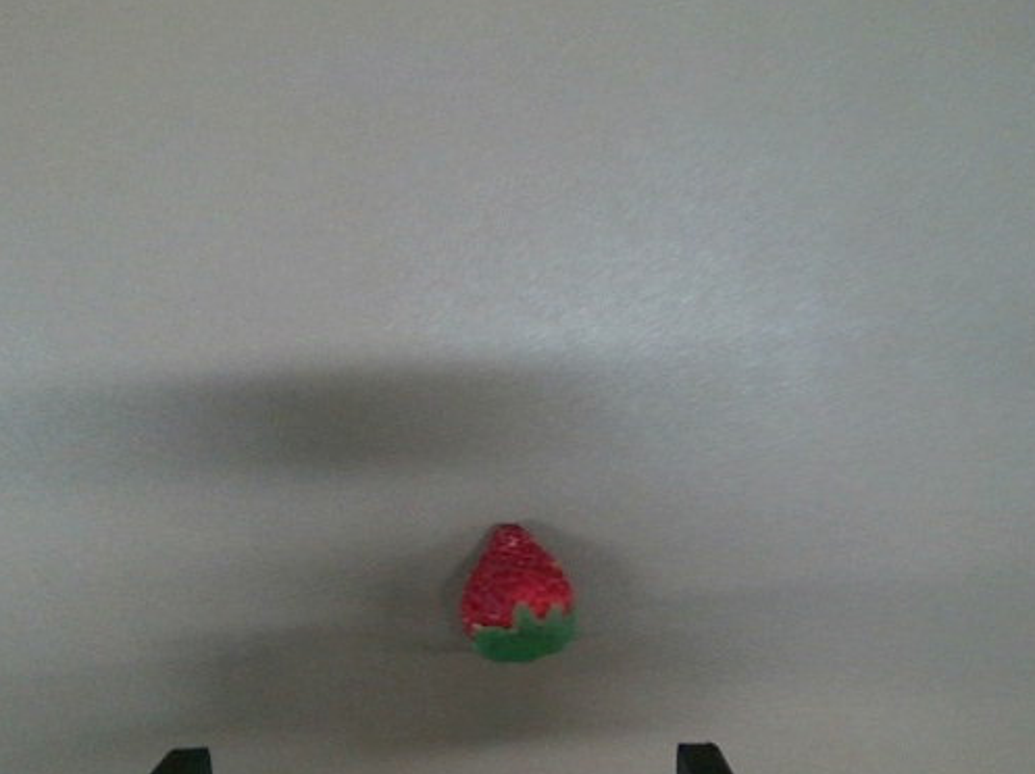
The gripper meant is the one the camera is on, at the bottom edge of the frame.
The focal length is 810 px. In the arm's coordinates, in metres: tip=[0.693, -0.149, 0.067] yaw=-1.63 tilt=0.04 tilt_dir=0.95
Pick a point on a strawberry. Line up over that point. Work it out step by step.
Strawberry: pixel (517, 606)
Spot straight below the gripper: (471, 634)
Offset right in the image: about 0.014 m
Offset up in the image: about 0.017 m
Image right, in the arm's axes = (cos(yaw), sin(yaw)) = (cos(-1.63), sin(-1.63)) = (-0.059, -0.998)
Image up, in the arm's axes = (-sin(yaw), cos(yaw)) = (0.998, -0.059)
Move = offset right * image right + offset up * image up = 0.014 * (-0.059, -0.998) + 0.017 * (0.998, -0.059) = (0.016, -0.015) m
Target = tip + move = (0.693, -0.149) + (0.016, -0.015) = (0.709, -0.164) m
Distance to move = sqrt(0.016^2 + (-0.015)^2) = 0.022 m
Lined up already (within 0.02 m)? 0.022 >= 0.02, so no
